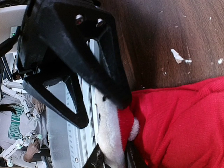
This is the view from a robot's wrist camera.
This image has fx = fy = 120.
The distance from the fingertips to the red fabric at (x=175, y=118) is 5.6 cm.
